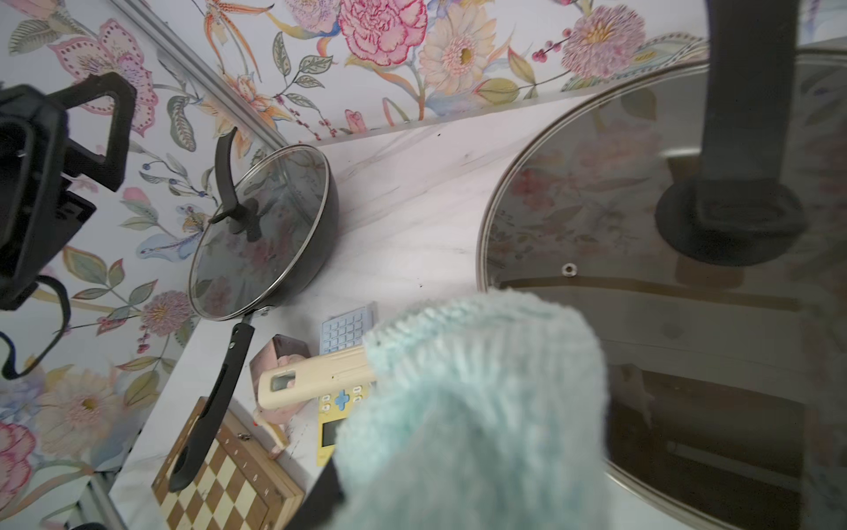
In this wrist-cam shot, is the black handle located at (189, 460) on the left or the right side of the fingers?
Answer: Left.
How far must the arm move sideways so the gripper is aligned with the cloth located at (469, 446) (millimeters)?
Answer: Right by 13 millimeters.
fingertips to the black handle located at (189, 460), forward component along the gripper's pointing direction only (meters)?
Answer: About 0.106 meters.
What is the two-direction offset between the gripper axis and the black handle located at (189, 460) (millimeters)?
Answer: Left by 216 millimeters, down by 203 millimeters.
